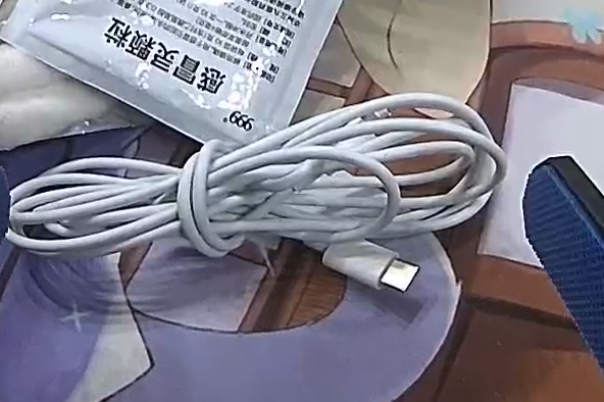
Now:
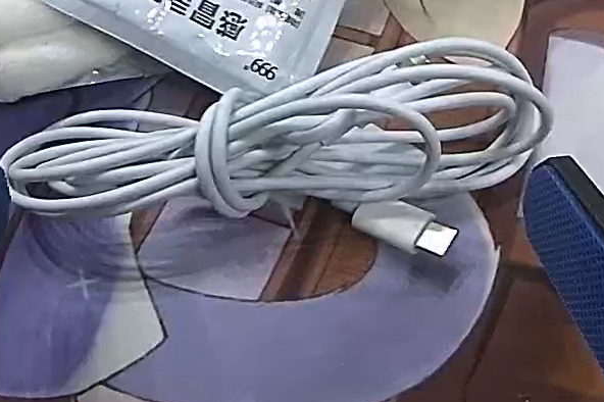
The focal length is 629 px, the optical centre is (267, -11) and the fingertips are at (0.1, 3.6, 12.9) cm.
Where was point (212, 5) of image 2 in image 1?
[193, 62]
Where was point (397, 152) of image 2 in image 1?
[365, 195]
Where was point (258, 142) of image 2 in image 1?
[235, 188]
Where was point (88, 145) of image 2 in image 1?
[80, 190]
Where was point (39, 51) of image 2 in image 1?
[34, 103]
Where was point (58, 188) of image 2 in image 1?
[53, 229]
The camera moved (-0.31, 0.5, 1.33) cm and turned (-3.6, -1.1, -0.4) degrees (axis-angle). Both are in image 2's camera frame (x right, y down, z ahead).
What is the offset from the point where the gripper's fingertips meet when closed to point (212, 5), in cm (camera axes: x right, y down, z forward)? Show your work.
In image 1: (193, 62)
Lens distortion: small
Without the rotation = (193, 62) rotated by (3.6, 1.1, 0.4) degrees = (205, 22)
Disparity in y = 22 - 5 = 17 px
Pixels from centre = 22 - (-11) = 33 px
Depth = (focal length · move down - pixels from centre · move ahead) / disparity = (629 · 0.5 - 33 · 1.33) / 17 = (314.5 - 43.89) / 17 = 270.61 / 17 = 15.9 cm
Right of the camera = (x - centre x) · depth / focal length = (212 - 267) · 15.9 / 629 = -1.4 cm
Down from the camera = (y - centre y) · depth / focal length = (5 - (-11)) · 15.9 / 629 = 0.4 cm
Offset = (right, down, depth) - fingertips = (-1.4, 0.4, 15.9) - (0.1, 3.6, 12.9) = (-1.5, -3.2, 3.0) cm
If I closed now, would that point be between the fingertips? no
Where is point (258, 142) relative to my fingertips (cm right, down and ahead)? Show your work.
In image 1: (235, 188)
Lens distortion: too large to triangulate
Estimated depth ≈ 12.8 cm
Right of the camera = (x - centre x) · depth / focal length = (258 - 267) · 12.8 / 629 = -0.2 cm
Down from the camera = (y - centre y) · depth / focal length = (142 - (-11)) · 12.8 / 629 = 3.1 cm
Offset = (right, down, depth) - fingertips = (-0.2, 3.1, 12.8) - (0.1, 3.6, 12.9) = (-0.3, -0.5, -0.1) cm
If I closed now, would that point be between the fingertips? yes
